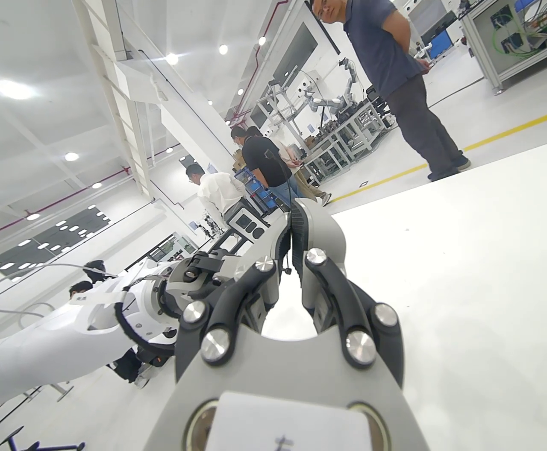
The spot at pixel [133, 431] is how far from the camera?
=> 1.66m or so.
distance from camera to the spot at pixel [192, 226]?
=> 6.43m or so.
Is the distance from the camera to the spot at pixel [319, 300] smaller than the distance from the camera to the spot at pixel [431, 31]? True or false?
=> True
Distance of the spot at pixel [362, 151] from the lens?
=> That's 3.93m.
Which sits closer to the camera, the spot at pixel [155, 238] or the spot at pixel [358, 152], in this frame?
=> The spot at pixel [358, 152] is closest.
